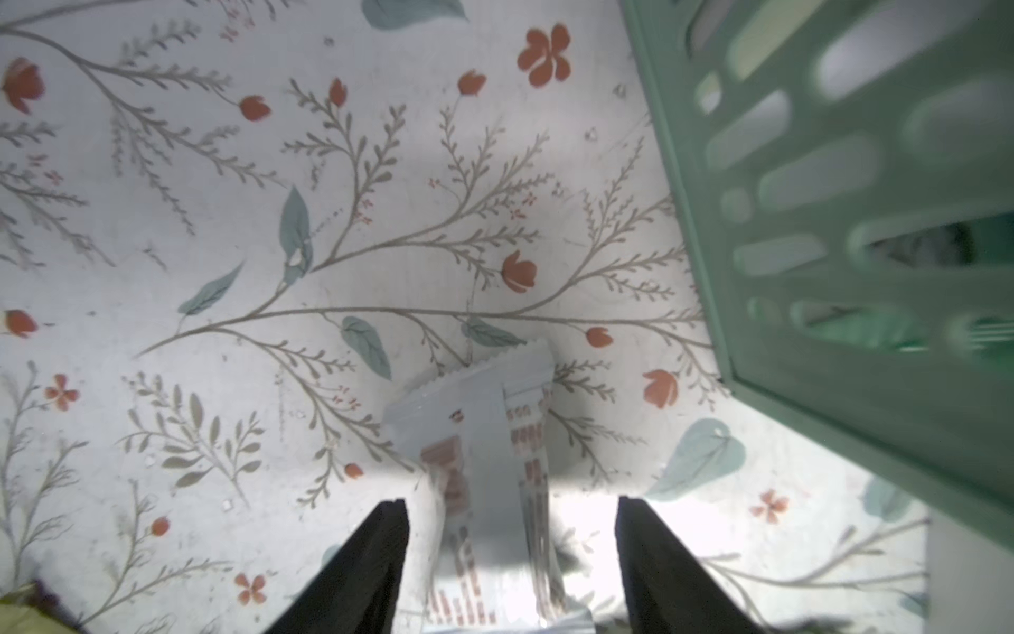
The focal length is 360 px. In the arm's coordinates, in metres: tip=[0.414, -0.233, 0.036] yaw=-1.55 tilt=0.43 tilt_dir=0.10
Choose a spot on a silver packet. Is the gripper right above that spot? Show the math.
Silver packet: at (482, 438)
Where the gripper would land: (506, 518)
Error right in the picture ~ -0.007 m
Error up in the picture ~ 0.020 m
Picture right, in the arm's axes = (cos(yaw), sin(yaw)) = (cos(-1.55), sin(-1.55)) = (0.021, -1.000)
Picture up, in the arm's axes = (-sin(yaw), cos(yaw)) = (1.000, 0.021)
Move = error right * picture right + error up * picture up = -0.007 * (0.021, -1.000) + 0.020 * (1.000, 0.021) = (0.020, 0.007) m
New position = tip + move = (0.414, -0.233) + (0.020, 0.007) = (0.434, -0.226) m
Length of the move = sqrt(0.020**2 + 0.007**2) = 0.021 m
Lined up (within 0.02 m)? 0.021 >= 0.02, so no
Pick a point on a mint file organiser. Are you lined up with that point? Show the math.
Mint file organiser: at (822, 218)
Where the gripper would land: (506, 518)
Error right in the picture ~ 0.054 m
Error up in the picture ~ 0.067 m
Picture right, in the arm's axes = (cos(yaw), sin(yaw)) = (cos(-1.55), sin(-1.55)) = (0.021, -1.000)
Picture up, in the arm's axes = (-sin(yaw), cos(yaw)) = (1.000, 0.021)
Move = error right * picture right + error up * picture up = 0.054 * (0.021, -1.000) + 0.067 * (1.000, 0.021) = (0.068, -0.053) m
New position = tip + move = (0.414, -0.233) + (0.068, -0.053) = (0.482, -0.286) m
Length of the move = sqrt(0.068**2 + (-0.053)**2) = 0.086 m
Lined up (within 0.02 m)? 0.086 >= 0.02, so no
